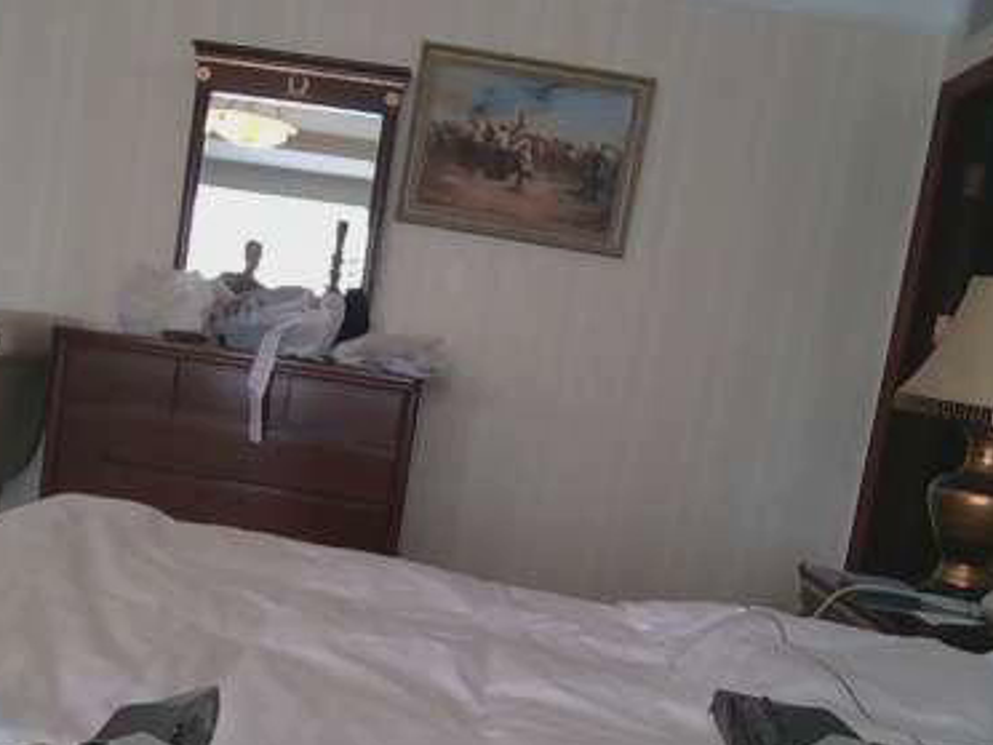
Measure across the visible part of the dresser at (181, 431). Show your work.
True size ≈ 115.3 cm
Edges: (48, 411), (407, 465)
Size in pixels = √((407 - 48)² + (465 - 411)²) = 363 px
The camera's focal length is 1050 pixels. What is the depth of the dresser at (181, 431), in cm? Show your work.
Depth = focal length × true size / size in pixels = 1050 × 115.3 / 363 = 333.5 cm
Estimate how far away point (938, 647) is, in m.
1.585
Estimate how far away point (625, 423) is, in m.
3.737
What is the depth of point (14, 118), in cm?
371.8
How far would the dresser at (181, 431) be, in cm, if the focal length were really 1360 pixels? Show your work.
Depth = focal length × true size / size in pixels = 1360 × 115.3 / 363 = 432.0 cm
